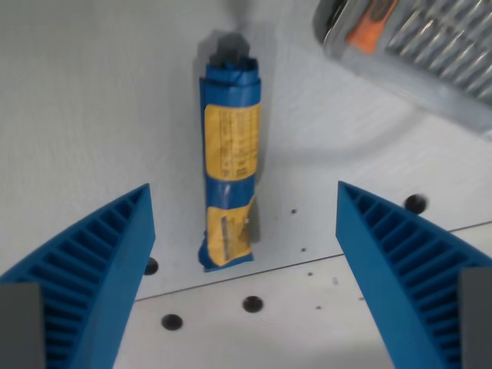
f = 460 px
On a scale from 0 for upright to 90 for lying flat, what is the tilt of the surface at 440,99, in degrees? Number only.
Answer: 85
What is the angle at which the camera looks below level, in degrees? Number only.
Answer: 62
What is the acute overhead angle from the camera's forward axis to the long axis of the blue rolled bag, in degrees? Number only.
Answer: 4
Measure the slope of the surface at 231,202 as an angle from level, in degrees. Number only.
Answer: 4
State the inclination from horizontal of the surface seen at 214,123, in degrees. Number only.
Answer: 39
